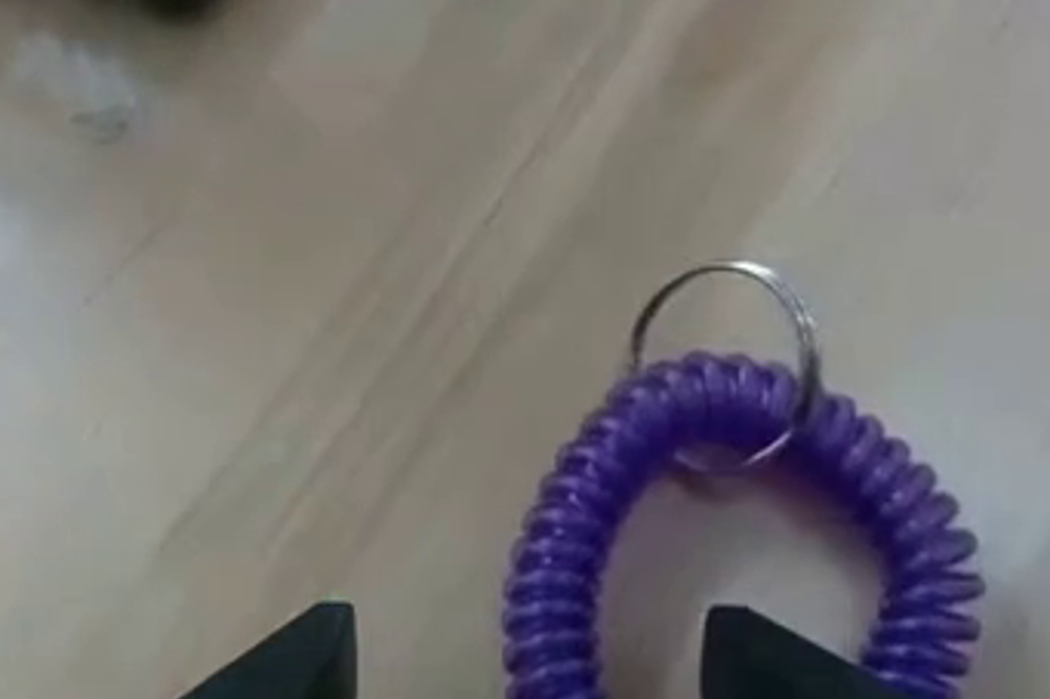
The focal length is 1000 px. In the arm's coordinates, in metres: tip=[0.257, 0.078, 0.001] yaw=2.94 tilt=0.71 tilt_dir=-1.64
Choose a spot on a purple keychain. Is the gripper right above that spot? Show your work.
Purple keychain: at (561, 608)
Spot straight below the gripper: (553, 661)
Error right in the image ~ 0.001 m
Error up in the image ~ 0.004 m
Image right, in the arm's axes = (cos(yaw), sin(yaw)) = (cos(2.94), sin(2.94)) = (-0.980, 0.200)
Image up, in the arm's axes = (-sin(yaw), cos(yaw)) = (-0.200, -0.980)
Move = error right * image right + error up * image up = 0.001 * (-0.980, 0.200) + 0.004 * (-0.200, -0.980) = (-0.002, -0.004) m
Target = tip + move = (0.257, 0.078) + (-0.002, -0.004) = (0.255, 0.074) m
Length of the move = sqrt((-0.002)**2 + (-0.004)**2) = 0.004 m
Lined up (within 0.02 m)? 0.004 < 0.02, so yes
